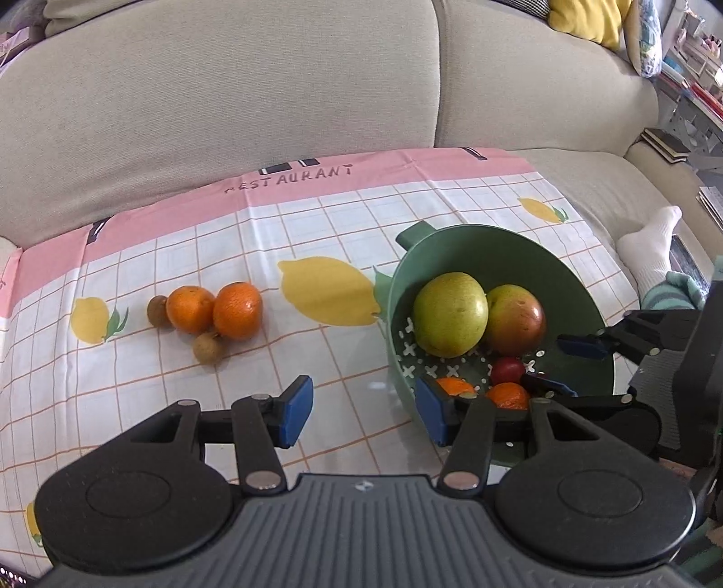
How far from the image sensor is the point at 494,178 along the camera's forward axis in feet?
1.532

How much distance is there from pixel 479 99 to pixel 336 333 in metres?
0.496

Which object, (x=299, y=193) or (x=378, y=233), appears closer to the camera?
(x=378, y=233)

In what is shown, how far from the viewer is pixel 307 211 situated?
374mm

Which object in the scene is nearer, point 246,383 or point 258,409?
point 258,409

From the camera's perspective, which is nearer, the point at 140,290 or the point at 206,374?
the point at 206,374

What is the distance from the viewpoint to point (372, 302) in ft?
1.021

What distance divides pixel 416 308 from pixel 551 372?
154mm

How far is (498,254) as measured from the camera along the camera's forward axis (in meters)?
0.288

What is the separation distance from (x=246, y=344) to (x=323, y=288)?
3.45 inches

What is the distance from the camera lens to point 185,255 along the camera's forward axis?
1.051ft

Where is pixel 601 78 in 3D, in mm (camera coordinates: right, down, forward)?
(601, -563, 547)

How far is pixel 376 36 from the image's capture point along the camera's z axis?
383 mm

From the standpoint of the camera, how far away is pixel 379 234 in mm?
362

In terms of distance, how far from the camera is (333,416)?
0.251 meters

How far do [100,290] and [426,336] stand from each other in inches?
13.37

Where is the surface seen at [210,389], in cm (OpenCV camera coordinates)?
(-12.6, 7.2, 25.1)

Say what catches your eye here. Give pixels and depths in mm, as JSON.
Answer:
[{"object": "lemon-print checked cloth", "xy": [253, 235], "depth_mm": 337}, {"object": "white sock", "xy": [650, 244], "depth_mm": 411}, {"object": "green colander bowl", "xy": [560, 267], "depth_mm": 271}]
